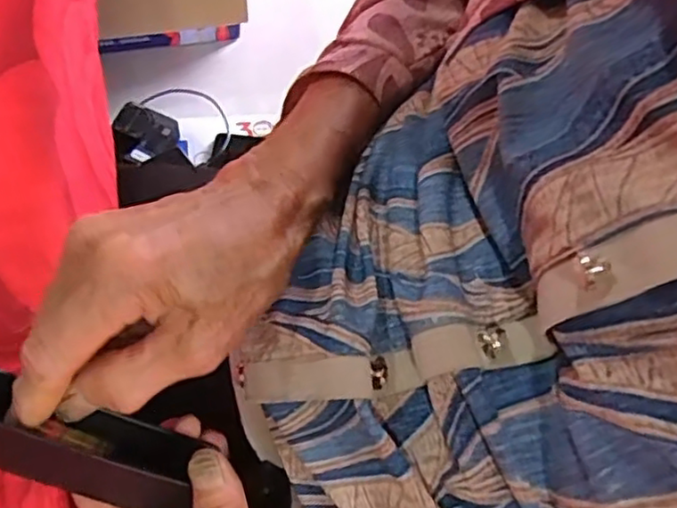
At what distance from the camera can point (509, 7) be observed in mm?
247

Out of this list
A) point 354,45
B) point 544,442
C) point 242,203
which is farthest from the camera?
point 354,45

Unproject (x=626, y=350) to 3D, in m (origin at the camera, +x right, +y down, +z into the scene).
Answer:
(0.079, 0.027, 0.197)

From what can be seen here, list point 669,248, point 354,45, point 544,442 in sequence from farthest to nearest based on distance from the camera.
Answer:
point 354,45, point 544,442, point 669,248

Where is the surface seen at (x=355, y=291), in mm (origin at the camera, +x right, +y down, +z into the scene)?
(6, 15, 264)

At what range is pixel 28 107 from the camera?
32.4cm

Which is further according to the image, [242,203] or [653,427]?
[242,203]

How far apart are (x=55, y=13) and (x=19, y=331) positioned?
0.206 meters

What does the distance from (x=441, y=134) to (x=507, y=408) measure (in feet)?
0.355

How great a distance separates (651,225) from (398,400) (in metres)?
0.120

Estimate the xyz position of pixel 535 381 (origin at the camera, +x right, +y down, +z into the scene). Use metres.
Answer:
(0.068, 0.044, 0.242)

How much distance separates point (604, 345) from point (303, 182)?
12.9 cm

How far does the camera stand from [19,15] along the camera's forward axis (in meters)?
0.357

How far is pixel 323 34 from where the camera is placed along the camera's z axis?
115.5cm

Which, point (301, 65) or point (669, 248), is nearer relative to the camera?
point (669, 248)

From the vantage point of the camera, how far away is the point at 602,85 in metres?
0.199

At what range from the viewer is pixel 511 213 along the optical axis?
24.3 centimetres

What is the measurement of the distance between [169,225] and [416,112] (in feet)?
0.410

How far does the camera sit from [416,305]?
0.235m

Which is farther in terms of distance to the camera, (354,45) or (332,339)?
(354,45)

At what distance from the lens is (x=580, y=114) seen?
8.14 inches

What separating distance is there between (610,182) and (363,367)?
0.104 meters

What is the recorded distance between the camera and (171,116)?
0.825 meters
